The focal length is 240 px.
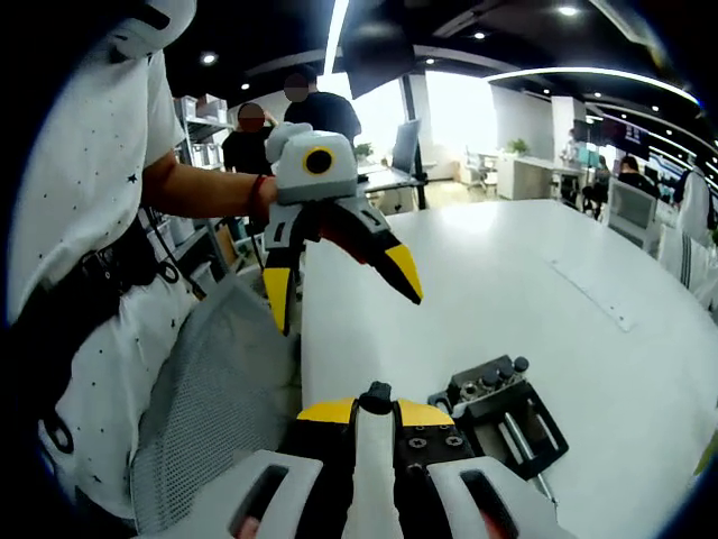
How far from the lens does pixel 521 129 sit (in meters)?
3.704

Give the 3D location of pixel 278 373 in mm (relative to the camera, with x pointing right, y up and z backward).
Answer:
(-137, -131, -318)

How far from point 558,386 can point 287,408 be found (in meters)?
0.381

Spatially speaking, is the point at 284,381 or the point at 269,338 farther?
the point at 269,338

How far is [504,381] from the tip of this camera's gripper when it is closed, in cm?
17.8

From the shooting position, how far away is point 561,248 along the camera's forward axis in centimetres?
52.5

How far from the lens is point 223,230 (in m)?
1.823

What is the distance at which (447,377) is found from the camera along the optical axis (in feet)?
0.959

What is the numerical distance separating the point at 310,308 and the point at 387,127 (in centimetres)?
438.6

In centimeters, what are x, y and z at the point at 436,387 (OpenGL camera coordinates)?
(8.6, -13.4, -28.3)

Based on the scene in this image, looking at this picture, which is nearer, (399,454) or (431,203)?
(399,454)

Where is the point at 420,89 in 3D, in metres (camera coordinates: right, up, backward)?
(0.978, 3.885, -3.468)

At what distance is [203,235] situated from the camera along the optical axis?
1810 mm

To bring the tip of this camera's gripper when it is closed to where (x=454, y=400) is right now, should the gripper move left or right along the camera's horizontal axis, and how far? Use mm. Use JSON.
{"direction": "right", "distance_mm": 94}

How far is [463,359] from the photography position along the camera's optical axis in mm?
312

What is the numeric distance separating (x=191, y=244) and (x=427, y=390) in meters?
2.040

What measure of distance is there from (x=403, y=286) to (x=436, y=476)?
0.550ft

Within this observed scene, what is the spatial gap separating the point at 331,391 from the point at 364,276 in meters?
0.283

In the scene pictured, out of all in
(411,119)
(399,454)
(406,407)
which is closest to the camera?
(399,454)

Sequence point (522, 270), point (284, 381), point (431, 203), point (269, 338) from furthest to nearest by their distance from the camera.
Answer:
point (431, 203), point (522, 270), point (269, 338), point (284, 381)

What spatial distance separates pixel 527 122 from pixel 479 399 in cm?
615.1

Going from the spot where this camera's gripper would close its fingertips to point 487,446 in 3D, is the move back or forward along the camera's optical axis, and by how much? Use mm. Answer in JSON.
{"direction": "forward", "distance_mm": 56}

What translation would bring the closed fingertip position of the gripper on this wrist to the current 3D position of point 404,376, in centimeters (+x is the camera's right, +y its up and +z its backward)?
(4.2, -6.3, -18.0)

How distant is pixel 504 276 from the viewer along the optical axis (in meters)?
0.458

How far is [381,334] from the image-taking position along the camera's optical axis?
0.377m

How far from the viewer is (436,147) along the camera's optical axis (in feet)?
13.558

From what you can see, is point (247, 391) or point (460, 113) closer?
point (247, 391)
